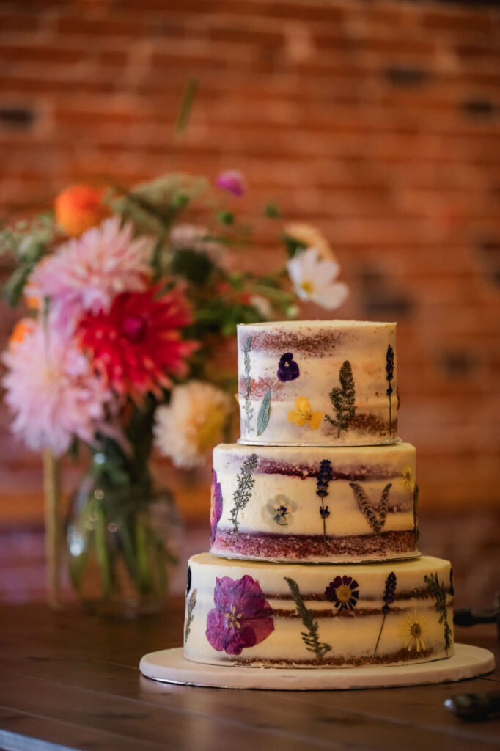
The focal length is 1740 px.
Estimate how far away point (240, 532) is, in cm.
169.7
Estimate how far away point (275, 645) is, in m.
1.651
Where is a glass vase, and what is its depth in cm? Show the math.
Location: (121, 540)
Endpoints: (115, 461), (127, 616)
Span in the image = √((127 − 115)² + (616 − 461)²) = 155 px
True span ≈ 19.7 cm
Depth = focal length × true span / span in the image = 1740 × 19.7 / 155 = 221.1 cm
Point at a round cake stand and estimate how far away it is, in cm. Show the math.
Location: (316, 678)
Endpoints: (145, 675), (493, 668)
Span in the image = √((493 − 145)² + (675 − 668)²) = 348 px
True span ≈ 32.7 cm
Depth = focal length × true span / span in the image = 1740 × 32.7 / 348 = 163.5 cm
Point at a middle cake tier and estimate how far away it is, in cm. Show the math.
Location: (314, 503)
Endpoints: (212, 502), (416, 503)
Span in the image = √((416 − 212)² + (503 − 502)²) = 204 px
True span ≈ 19.6 cm
Depth = focal length × true span / span in the image = 1740 × 19.6 / 204 = 167.2 cm
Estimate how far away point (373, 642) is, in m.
1.654
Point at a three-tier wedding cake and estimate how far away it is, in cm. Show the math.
Location: (316, 513)
Endpoints: (316, 323), (316, 666)
Span in the image = 666 − 323 = 343 px
True span ≈ 33.0 cm
Depth = focal length × true span / span in the image = 1740 × 33.0 / 343 = 167.4 cm
